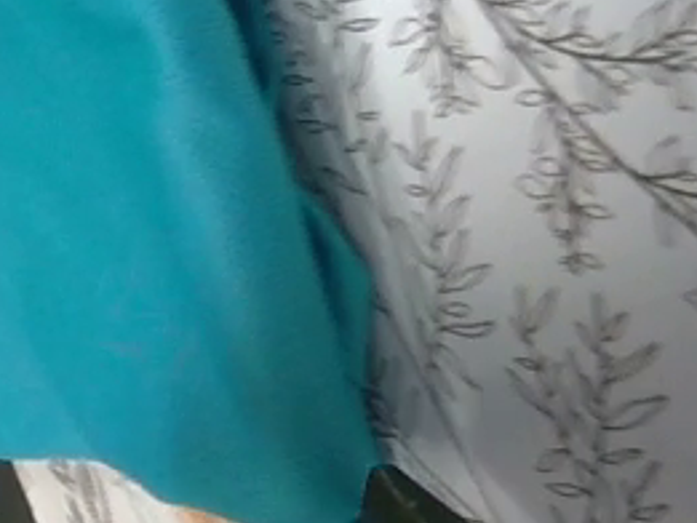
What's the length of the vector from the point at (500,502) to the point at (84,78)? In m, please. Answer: I'd say 0.093m.
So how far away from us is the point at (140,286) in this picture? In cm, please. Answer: It's about 17.5cm away.
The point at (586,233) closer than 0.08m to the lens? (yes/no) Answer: no
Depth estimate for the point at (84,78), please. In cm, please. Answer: Close to 16.8cm.
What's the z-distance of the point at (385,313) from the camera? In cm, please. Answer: That's 16.7cm.
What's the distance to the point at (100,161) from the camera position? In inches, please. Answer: I'd say 6.9in.
